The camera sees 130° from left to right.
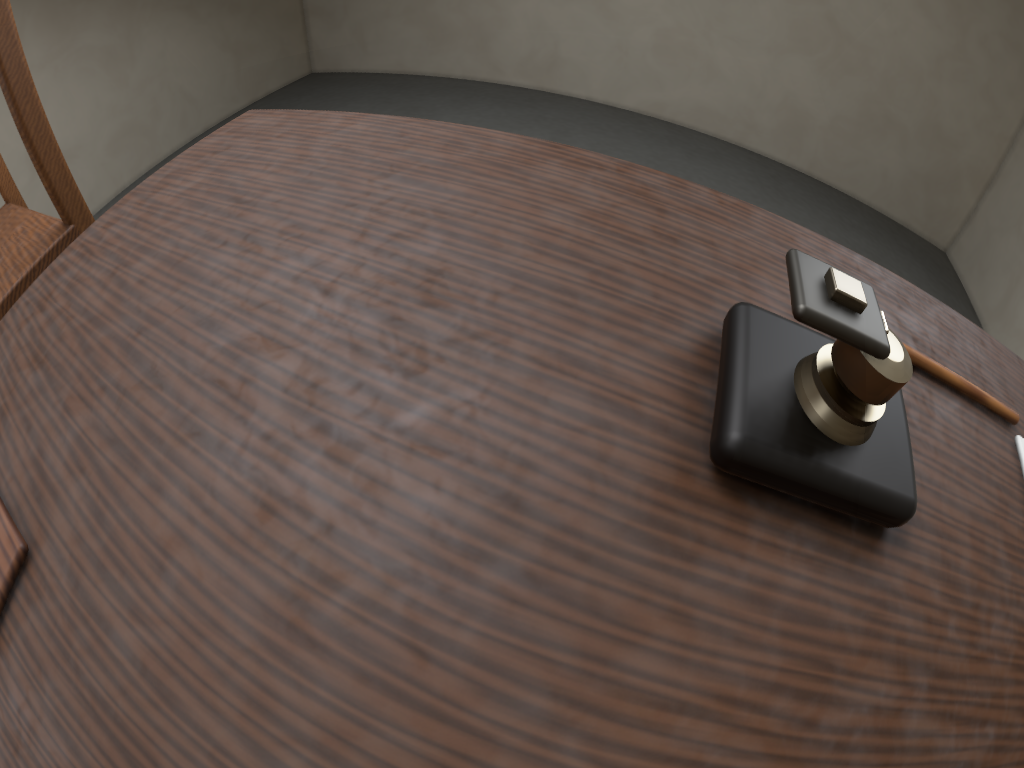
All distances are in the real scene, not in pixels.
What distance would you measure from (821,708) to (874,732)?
0.07 meters

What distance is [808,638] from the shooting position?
249 millimetres

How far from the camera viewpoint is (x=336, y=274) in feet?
1.43

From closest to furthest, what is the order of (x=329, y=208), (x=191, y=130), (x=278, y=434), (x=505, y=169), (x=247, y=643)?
(x=247, y=643) → (x=278, y=434) → (x=329, y=208) → (x=505, y=169) → (x=191, y=130)

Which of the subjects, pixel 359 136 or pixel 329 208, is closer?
pixel 329 208

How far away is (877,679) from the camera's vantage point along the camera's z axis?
221 mm

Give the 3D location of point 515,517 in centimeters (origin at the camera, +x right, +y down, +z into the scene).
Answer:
(0.2, 9.3, 30.3)

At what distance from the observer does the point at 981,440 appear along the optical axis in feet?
1.17

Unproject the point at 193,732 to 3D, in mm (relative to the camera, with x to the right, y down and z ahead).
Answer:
(-218, 238, 186)

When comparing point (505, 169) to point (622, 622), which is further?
point (505, 169)

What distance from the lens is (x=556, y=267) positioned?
456 mm

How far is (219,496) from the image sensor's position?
11.47 inches

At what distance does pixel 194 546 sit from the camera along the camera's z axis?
0.872 feet

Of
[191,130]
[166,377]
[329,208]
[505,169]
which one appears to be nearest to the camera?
[166,377]

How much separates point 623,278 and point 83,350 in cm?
63.6

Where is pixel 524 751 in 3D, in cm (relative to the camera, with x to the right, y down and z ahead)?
(0.8, 22.5, 21.1)

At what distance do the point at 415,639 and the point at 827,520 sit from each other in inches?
13.26

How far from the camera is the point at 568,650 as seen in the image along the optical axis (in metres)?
0.25

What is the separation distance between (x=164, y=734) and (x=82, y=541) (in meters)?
0.18

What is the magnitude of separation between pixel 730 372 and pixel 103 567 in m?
0.55

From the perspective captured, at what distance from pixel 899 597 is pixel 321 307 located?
60.6 centimetres

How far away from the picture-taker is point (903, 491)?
0.27 meters

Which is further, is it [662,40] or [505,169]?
[662,40]
